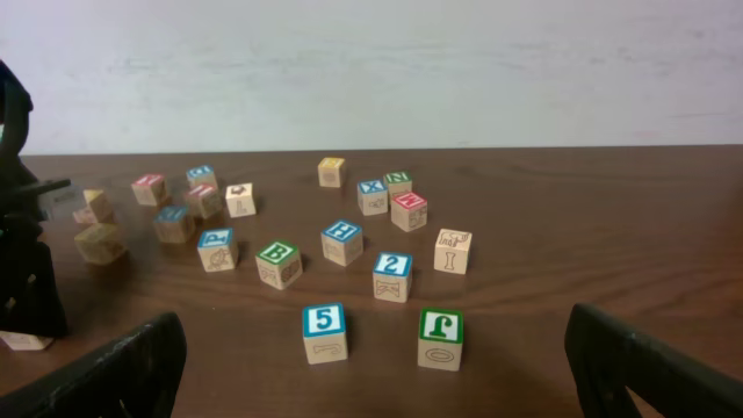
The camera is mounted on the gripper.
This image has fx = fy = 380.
For the cube @ [341, 238] to have a larger x coordinate than the blue-lettered block @ [217, 244], which way must the x-axis increase across the image: left or right? right
After a horizontal flip of this photo, the gripper would be on which side of the blue-lettered block @ [217, 244]: left or right? left
